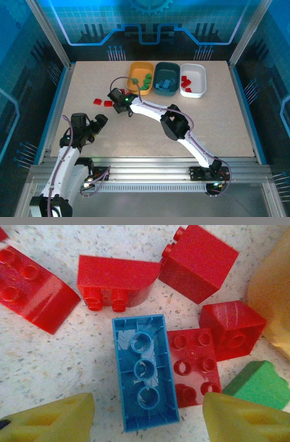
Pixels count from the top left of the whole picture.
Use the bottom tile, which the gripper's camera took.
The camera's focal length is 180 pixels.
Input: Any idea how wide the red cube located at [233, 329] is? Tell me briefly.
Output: Roughly 3.4 cm.
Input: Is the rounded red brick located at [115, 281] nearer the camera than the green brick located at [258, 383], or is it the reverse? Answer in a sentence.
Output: It's the rounded red brick.
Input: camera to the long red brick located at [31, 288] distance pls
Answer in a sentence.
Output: The long red brick located at [31, 288] sits about 10.2 cm away.
